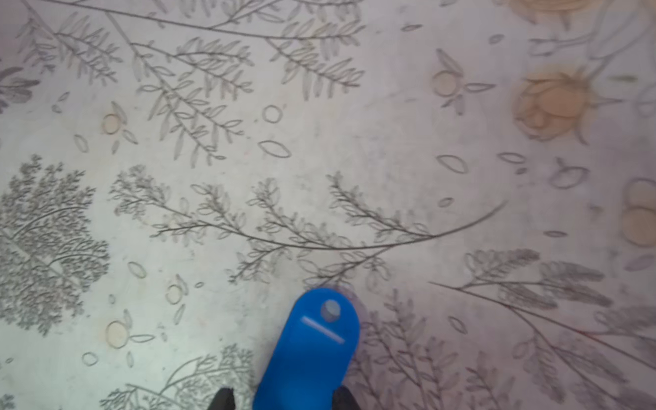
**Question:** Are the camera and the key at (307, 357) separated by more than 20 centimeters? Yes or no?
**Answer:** No.

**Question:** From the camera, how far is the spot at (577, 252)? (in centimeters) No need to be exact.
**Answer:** About 10 centimeters.

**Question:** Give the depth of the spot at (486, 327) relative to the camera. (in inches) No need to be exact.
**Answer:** About 4 inches.

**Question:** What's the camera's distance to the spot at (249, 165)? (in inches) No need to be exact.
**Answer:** About 4 inches.

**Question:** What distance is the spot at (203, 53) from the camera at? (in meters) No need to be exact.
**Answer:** About 0.12 meters.

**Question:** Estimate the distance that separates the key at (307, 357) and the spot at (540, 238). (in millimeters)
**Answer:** About 74 millimeters.

